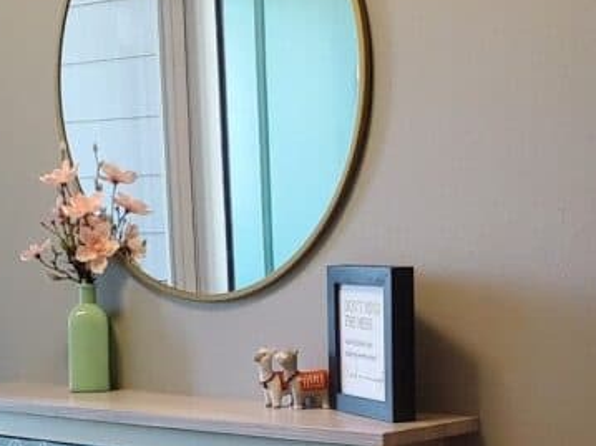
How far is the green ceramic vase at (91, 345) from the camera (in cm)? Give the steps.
Endpoints: (87, 283), (89, 394)
Physical size ~ 18.5 cm
Size in pixels = sqrt((89 - 87)**2 + (394 - 283)**2) = 111 px
Focal length ~ 1620 px
Depth = focal length * physical size / size in pixels = 1620 * 18.5 / 111 = 270.0 cm
